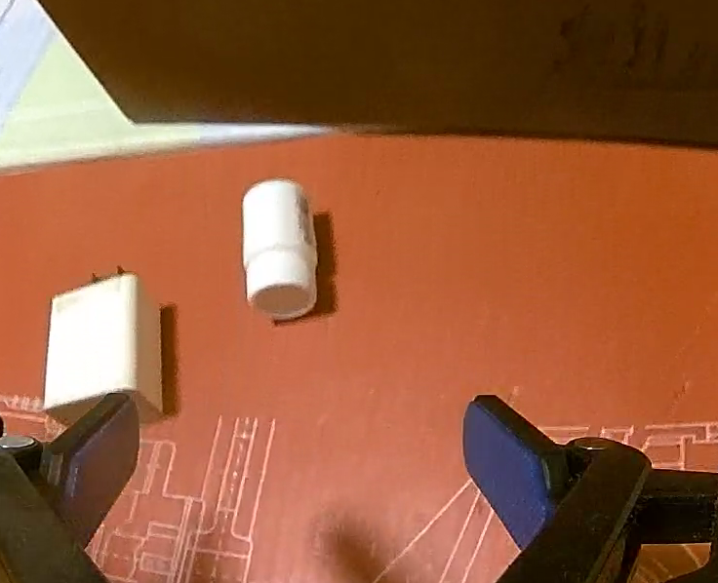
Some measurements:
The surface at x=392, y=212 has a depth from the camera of 28.5 cm.
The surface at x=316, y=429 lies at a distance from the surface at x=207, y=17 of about 16.1 cm.
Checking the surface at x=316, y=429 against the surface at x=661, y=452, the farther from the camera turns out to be the surface at x=316, y=429.
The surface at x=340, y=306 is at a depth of 27.0 cm.
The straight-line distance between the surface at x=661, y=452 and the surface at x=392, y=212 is 13.7 cm.
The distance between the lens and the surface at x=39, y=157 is 36.4 cm.
